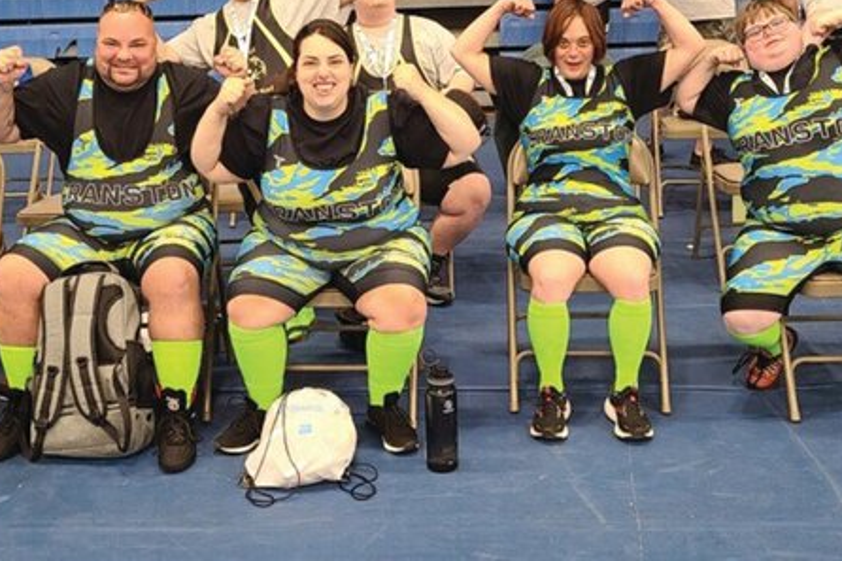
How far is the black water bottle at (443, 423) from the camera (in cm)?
300.6
